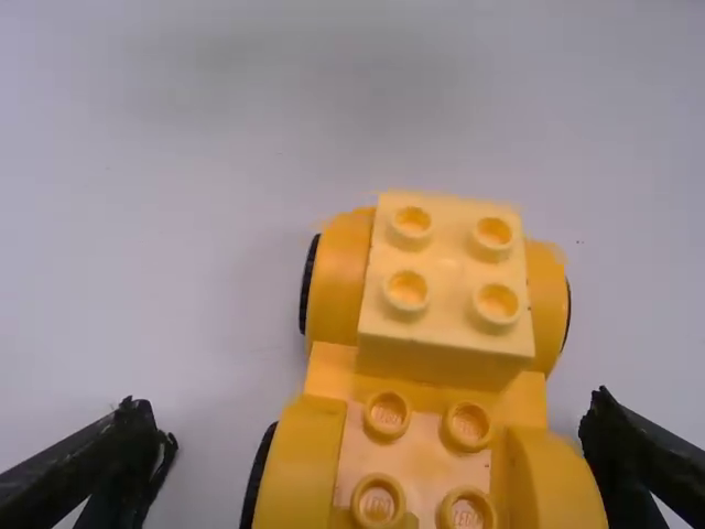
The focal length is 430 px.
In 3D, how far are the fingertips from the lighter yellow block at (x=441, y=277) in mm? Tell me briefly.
38 millimetres from the fingertips.

